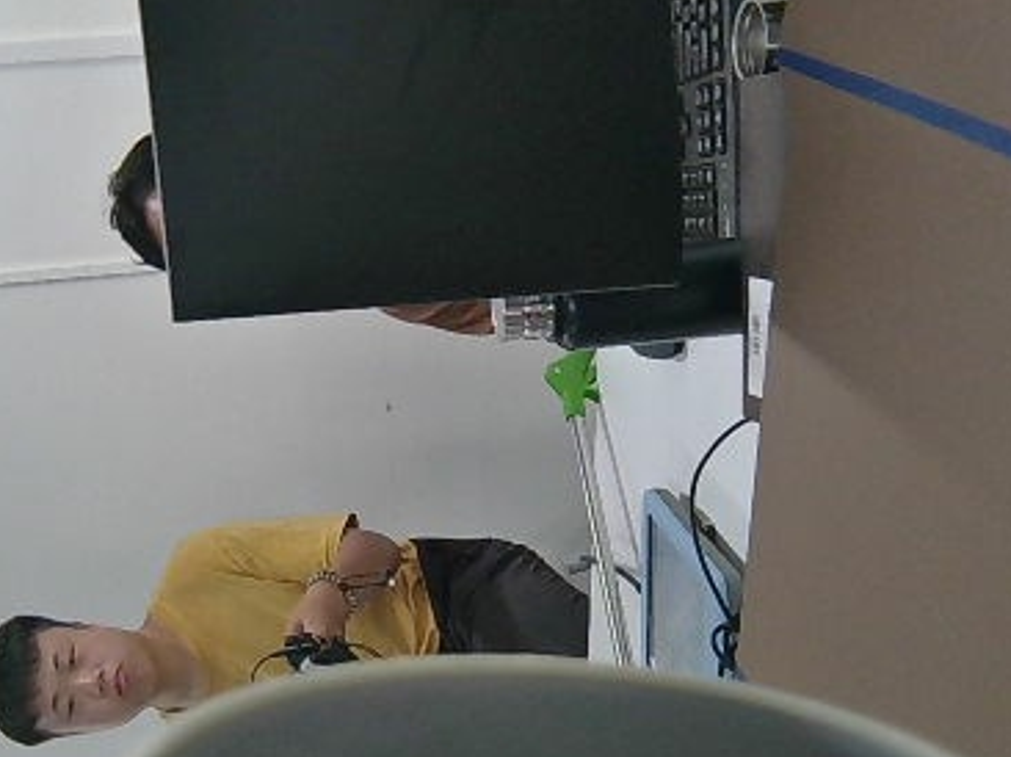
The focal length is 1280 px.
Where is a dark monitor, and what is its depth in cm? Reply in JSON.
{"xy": [412, 37], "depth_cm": 74.7}
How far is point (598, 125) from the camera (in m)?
0.776
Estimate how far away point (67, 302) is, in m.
2.630
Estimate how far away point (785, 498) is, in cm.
76.1
